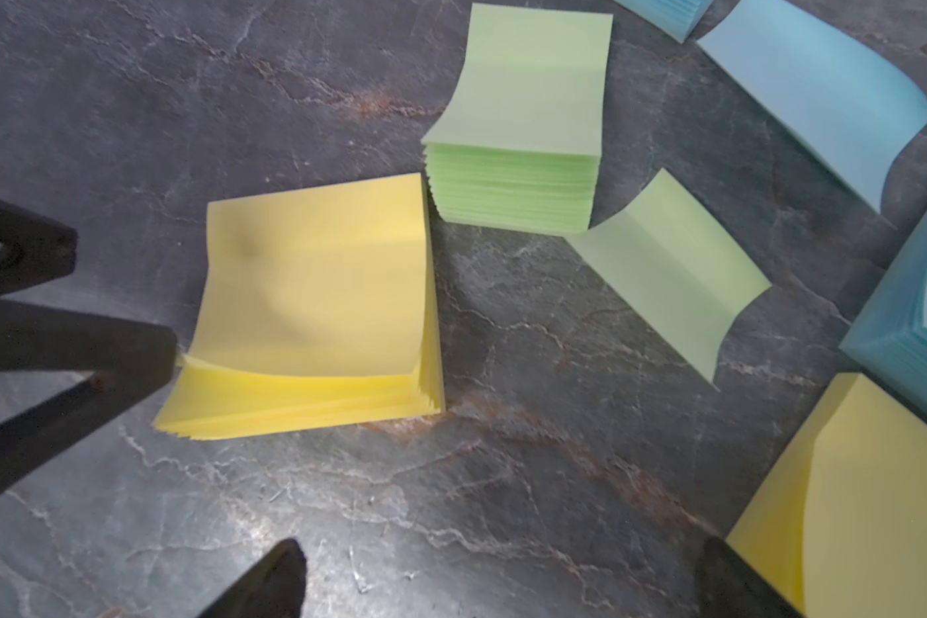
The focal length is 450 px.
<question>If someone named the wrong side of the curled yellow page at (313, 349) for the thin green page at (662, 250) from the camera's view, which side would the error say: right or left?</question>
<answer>left</answer>
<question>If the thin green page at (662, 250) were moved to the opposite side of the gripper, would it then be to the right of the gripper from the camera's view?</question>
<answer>no</answer>
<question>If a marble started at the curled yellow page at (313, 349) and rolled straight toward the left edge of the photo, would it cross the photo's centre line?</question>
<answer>no</answer>
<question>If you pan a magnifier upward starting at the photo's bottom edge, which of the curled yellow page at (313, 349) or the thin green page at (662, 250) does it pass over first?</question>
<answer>the curled yellow page</answer>
